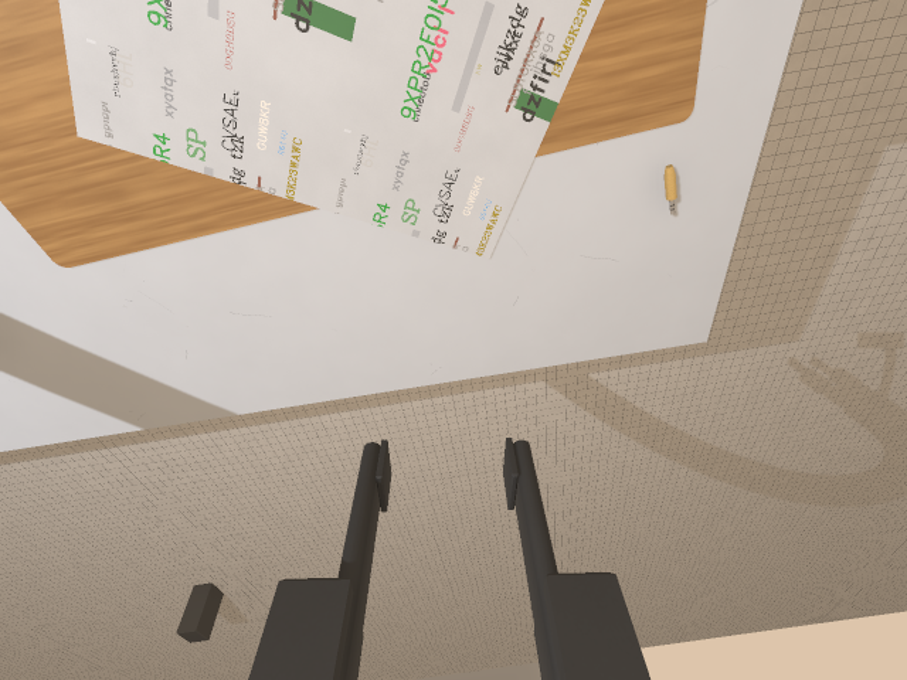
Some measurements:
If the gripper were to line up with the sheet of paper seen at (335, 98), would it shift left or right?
Left
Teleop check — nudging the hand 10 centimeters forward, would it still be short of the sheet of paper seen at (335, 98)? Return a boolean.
True
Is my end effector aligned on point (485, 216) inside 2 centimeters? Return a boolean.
False
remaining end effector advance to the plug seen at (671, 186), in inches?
About 9.5 inches
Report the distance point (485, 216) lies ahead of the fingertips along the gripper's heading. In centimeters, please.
About 24.1 centimeters
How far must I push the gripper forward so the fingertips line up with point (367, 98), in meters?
About 0.230 meters
